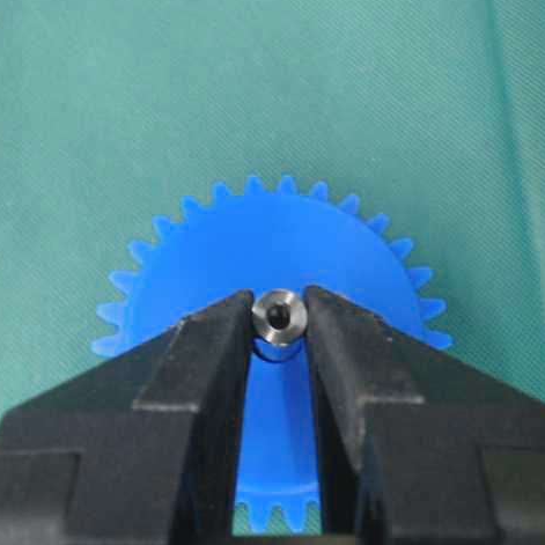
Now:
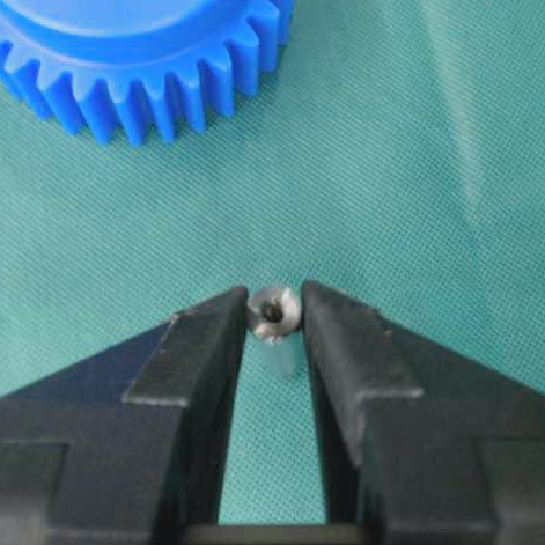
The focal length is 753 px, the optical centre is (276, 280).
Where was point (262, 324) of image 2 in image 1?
moved
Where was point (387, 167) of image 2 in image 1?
out of view
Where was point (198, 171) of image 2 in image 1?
out of view
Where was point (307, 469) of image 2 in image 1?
out of view
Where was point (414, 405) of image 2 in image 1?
on the gripper
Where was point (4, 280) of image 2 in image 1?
out of view
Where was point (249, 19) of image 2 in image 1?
hidden
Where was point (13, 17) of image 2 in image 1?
hidden
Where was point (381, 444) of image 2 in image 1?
on the gripper
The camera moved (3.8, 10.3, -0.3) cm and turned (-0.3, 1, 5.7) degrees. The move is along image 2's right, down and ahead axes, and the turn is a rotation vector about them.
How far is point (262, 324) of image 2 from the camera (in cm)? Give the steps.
In image 1: it moved, so can't triangulate
Depth by eye ≈ 15.9 cm
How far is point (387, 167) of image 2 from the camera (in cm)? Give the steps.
In image 1: out of view, so can't triangulate
Depth by eye ≈ 19.6 cm
